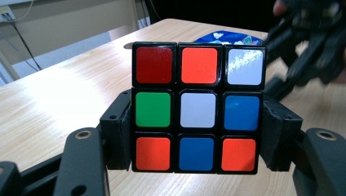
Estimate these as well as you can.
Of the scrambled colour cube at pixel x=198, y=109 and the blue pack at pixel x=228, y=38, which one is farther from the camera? The blue pack
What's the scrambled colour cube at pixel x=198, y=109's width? 0.058 m
